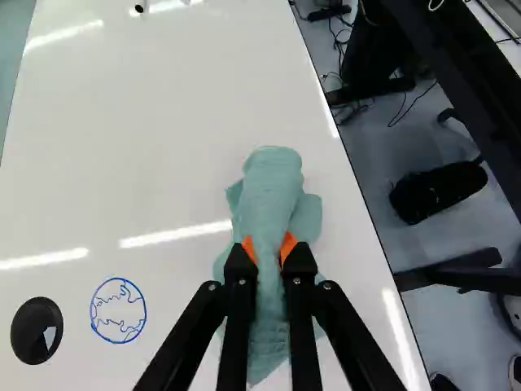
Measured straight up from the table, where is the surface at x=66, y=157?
0.000 m
